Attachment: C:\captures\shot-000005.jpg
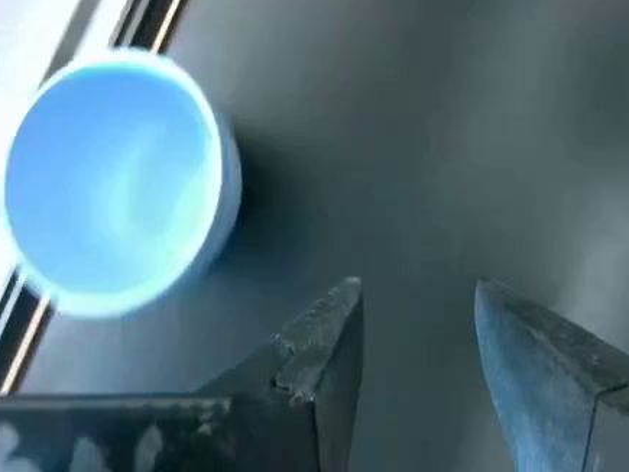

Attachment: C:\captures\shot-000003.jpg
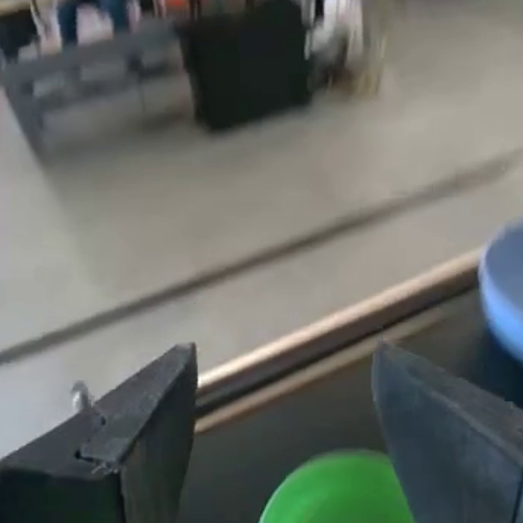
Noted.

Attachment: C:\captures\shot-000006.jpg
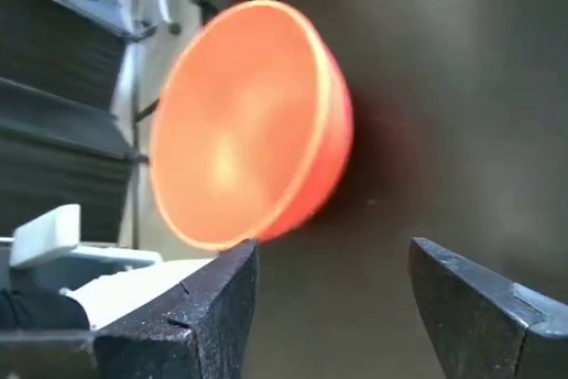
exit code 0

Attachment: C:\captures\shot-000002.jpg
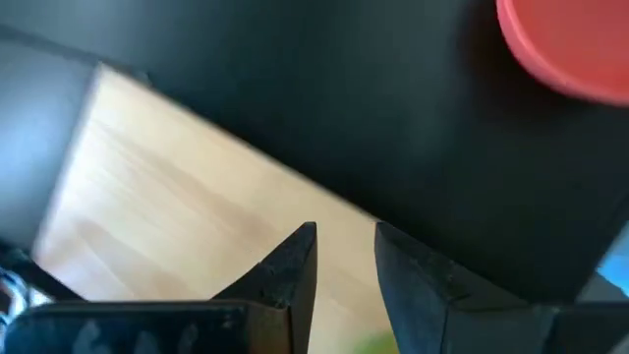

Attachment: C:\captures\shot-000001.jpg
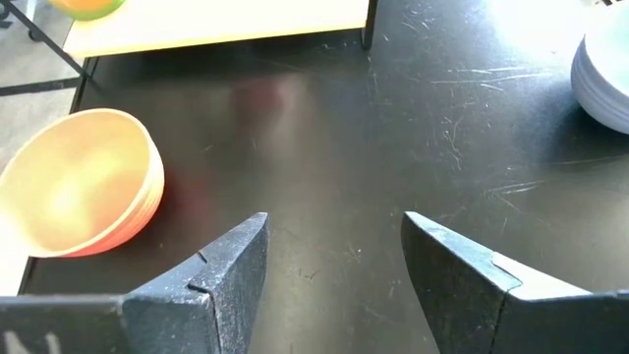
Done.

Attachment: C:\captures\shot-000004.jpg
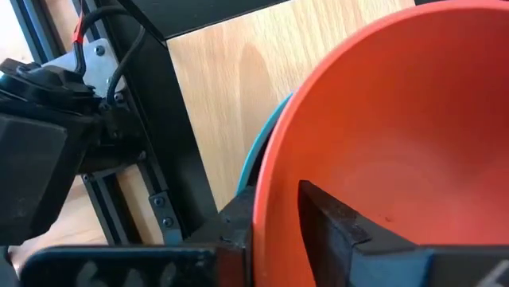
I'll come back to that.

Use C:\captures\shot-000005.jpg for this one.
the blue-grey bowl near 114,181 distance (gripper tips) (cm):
29
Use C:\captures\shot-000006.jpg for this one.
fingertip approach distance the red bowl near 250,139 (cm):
18
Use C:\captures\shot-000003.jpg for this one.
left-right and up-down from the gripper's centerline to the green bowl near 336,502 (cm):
right by 5 and down by 20
